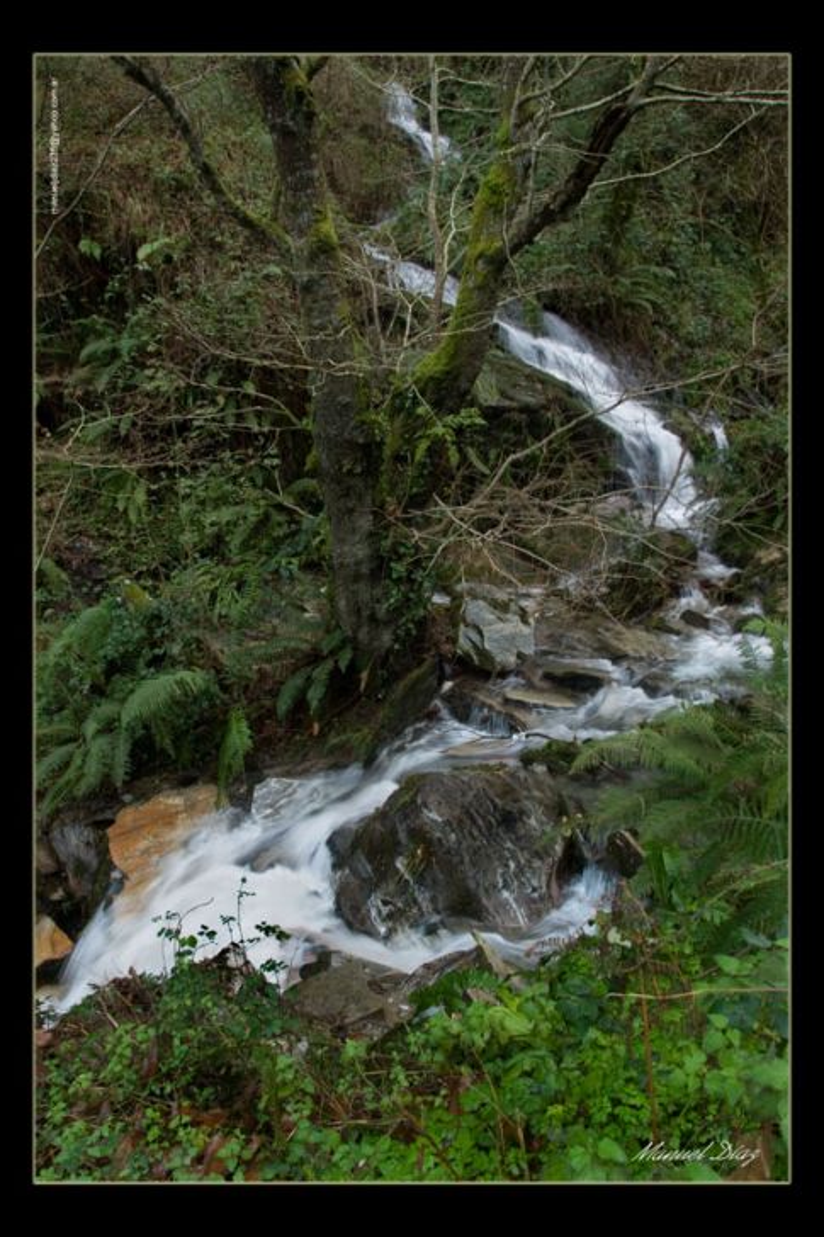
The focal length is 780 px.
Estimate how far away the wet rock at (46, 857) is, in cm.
482.8
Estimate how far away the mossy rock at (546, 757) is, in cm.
464.1
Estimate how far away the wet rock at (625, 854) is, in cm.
364.8
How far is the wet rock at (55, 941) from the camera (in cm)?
422.3
